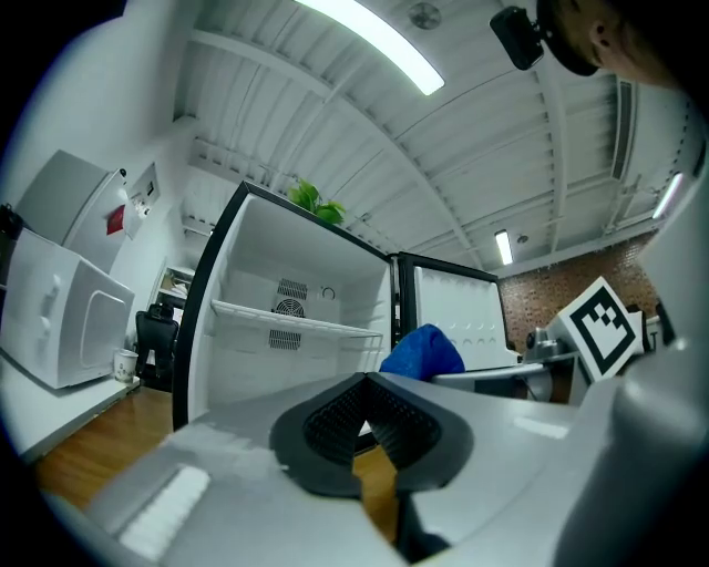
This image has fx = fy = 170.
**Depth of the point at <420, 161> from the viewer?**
160.8 cm

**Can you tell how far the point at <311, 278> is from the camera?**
53.4 cm

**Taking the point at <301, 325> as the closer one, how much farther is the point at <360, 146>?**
122.0 cm

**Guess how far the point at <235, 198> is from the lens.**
22.9 cm

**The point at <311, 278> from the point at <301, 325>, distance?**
25.9 cm

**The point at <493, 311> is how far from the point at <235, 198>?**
74.5 cm

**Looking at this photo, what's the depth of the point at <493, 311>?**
47.5 cm

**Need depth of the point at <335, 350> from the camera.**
52.4 cm

